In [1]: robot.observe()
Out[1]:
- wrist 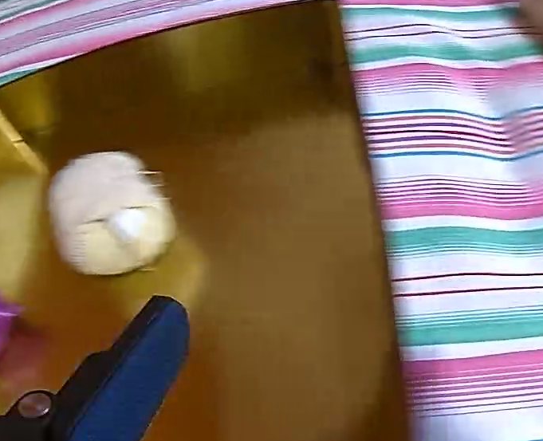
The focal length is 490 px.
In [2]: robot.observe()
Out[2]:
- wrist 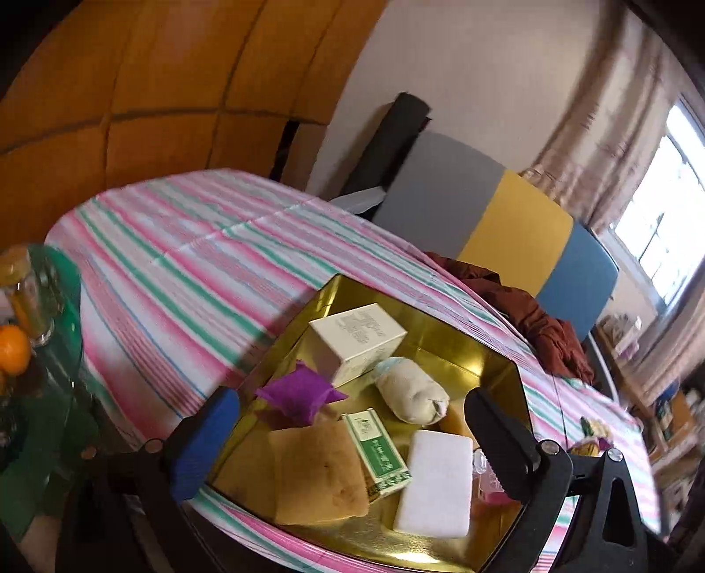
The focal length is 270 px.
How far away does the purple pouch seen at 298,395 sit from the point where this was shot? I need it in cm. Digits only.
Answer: 20.1
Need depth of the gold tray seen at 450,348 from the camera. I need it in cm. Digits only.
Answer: 34.1
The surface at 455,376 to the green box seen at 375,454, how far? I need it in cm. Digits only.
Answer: 19.9
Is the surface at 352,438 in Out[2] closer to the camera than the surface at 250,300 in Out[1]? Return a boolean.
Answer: True
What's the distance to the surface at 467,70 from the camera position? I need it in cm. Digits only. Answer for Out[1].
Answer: 27.0
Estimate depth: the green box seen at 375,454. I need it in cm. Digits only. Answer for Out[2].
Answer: 17.8
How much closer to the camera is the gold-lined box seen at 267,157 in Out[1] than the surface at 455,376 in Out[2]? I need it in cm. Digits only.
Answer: 6.1
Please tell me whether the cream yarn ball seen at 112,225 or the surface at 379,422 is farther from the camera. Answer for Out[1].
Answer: cream yarn ball seen at 112,225
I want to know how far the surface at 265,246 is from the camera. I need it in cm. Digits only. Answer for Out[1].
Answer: 24.5
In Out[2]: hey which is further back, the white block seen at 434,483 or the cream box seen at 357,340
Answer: cream box
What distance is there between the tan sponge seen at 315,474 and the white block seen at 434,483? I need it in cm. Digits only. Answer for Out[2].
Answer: 10.1
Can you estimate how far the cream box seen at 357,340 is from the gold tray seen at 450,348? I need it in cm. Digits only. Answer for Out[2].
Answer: 15.9
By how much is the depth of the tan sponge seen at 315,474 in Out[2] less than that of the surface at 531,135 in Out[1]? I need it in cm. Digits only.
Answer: 8.9
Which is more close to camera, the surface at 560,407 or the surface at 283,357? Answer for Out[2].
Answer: surface at 283,357
